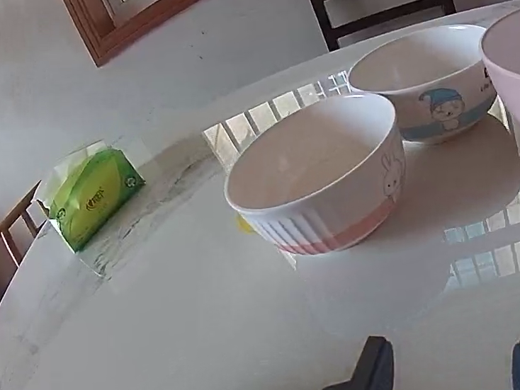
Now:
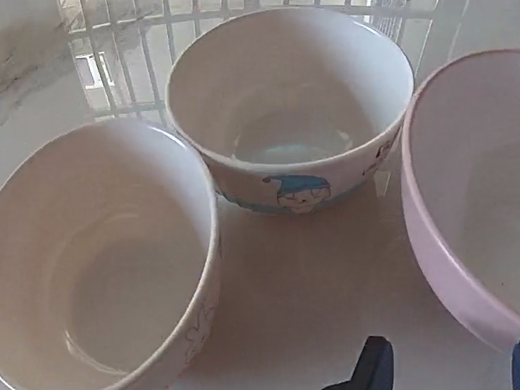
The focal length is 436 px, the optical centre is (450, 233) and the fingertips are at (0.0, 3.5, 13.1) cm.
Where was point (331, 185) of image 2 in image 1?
[461, 96]
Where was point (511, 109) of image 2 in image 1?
out of view
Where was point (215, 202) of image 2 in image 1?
[394, 115]
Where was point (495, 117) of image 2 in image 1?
out of view
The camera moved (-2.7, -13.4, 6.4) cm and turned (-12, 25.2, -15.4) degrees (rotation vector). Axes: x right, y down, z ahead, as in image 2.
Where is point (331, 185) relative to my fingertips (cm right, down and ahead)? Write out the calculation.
Match in image 1: (461, 96)
Lens distortion: small
Corrected for the turn = (461, 96) rotated by (12, -25.2, 15.4) degrees = (310, -47)
Disparity in y = -47 − 185 = -232 px
Pixels from centre = -47 − 233 = -280 px
Depth = (focal length × move down − pixels from centre × move ahead) / disparity = (436 × (-13.4) − (-280) × 6.4) / (-232) = (-5842.4 − (-1792)) / (-232) = -4050.4 / (-232) = 17.5 cm
Right of the camera = (x − centre x) × depth / focal length = (331 − 450) × 17.5 / 436 = -4.8 cm
Down from the camera = (y − centre y) × depth / focal length = (185 − 233) × 17.5 / 436 = -1.9 cm
Offset = (right, down, depth) − fingertips = (-4.8, -1.9, 17.5) − (0.0, 3.5, 13.1) = (-4.8, -5.4, 4.4) cm
Would closing now pinch that exact spot? no
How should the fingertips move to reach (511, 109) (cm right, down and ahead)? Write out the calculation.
Match in image 1: out of view, so can't triangulate
Estimated depth ≈ 20.1 cm
Right of the camera ≈ 3.0 cm
Down from the camera ≈ -5.9 cm
Offset = (right, down, depth) − fingertips = (3.0, -5.9, 20.1) − (0.0, 3.5, 13.1) = (3.0, -9.4, 7.0) cm
Would closing now pinch that exact spot? no
